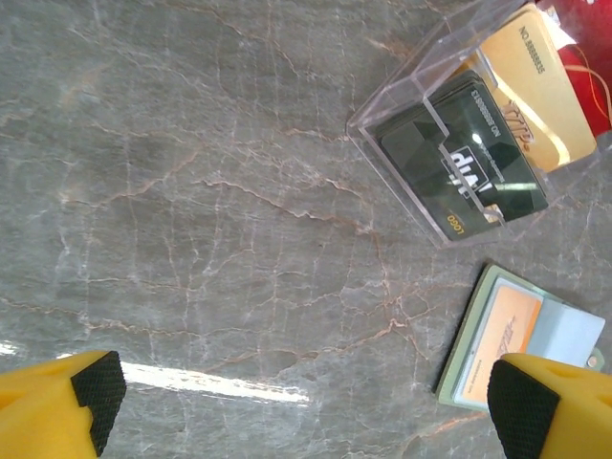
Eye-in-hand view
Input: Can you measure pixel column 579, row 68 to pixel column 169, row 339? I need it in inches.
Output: 9.8
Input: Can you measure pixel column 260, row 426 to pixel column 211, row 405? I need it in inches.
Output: 1.3
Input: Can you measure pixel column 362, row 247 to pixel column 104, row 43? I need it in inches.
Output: 6.3
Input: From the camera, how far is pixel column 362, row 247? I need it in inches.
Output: 8.7
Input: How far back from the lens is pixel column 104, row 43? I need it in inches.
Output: 6.0
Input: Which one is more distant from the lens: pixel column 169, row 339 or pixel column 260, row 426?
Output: pixel column 260, row 426
